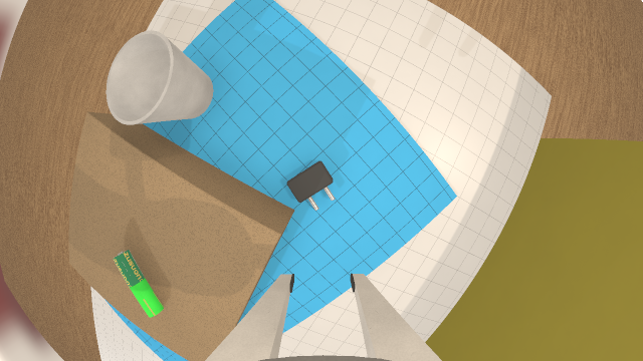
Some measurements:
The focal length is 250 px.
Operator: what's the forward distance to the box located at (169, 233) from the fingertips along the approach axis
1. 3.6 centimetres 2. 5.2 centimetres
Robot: 1
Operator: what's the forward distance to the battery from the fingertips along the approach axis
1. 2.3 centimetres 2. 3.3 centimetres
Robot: 1
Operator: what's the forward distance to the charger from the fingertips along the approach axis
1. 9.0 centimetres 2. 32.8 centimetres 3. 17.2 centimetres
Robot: 1
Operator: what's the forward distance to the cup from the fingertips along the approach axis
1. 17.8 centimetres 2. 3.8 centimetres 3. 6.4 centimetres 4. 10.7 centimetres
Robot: 3
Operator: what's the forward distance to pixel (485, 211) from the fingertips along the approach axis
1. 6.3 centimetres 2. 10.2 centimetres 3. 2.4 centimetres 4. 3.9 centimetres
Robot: 2
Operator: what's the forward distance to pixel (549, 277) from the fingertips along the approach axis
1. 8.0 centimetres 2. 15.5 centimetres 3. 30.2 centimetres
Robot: 1
